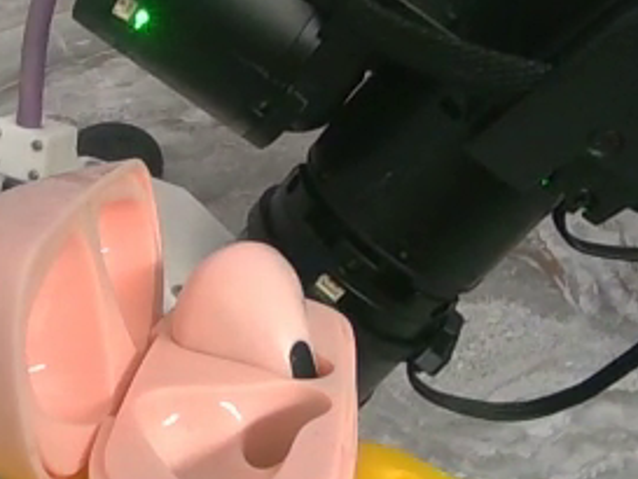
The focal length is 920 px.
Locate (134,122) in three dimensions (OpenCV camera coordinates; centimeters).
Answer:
(-9.7, -6.2, 47.4)

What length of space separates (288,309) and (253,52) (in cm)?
12.4

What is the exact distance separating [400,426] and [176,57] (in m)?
0.22

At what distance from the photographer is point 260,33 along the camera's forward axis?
198 mm

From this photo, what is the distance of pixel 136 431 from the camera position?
0.07m

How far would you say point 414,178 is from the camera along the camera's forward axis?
0.693 feet

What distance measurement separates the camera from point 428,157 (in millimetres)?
207

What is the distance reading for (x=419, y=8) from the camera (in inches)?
7.30

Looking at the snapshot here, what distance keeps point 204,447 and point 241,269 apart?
0.02 m

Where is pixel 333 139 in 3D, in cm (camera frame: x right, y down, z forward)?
(0.3, -2.4, 22.3)

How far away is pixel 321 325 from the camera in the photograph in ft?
0.30

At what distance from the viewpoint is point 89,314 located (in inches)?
3.04

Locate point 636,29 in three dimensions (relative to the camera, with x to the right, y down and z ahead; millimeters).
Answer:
(53, -36, 162)

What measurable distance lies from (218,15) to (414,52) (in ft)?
0.15

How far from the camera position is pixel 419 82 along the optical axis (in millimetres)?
202

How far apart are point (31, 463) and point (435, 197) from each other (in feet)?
0.51

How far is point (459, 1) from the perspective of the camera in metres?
0.19
